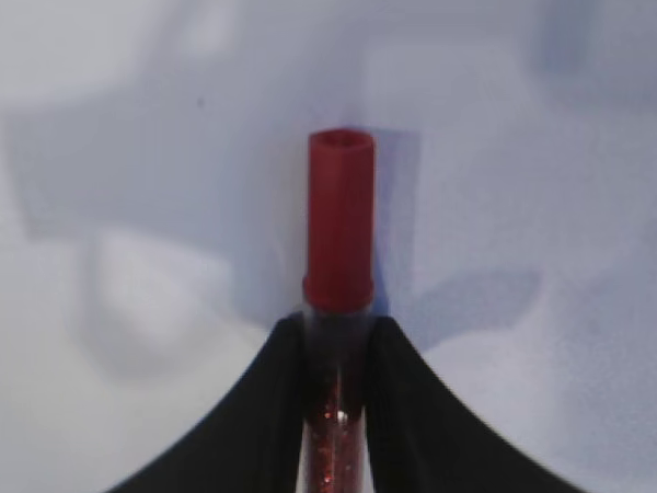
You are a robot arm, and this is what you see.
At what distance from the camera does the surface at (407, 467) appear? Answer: 7.2 centimeters
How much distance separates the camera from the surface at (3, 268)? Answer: 12.1 centimeters
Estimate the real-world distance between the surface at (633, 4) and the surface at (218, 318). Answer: 10.2 centimeters
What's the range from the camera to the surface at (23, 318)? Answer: 12.8 centimeters
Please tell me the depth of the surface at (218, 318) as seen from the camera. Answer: 12.5 centimeters
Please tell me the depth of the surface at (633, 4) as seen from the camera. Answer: 8.9 centimeters
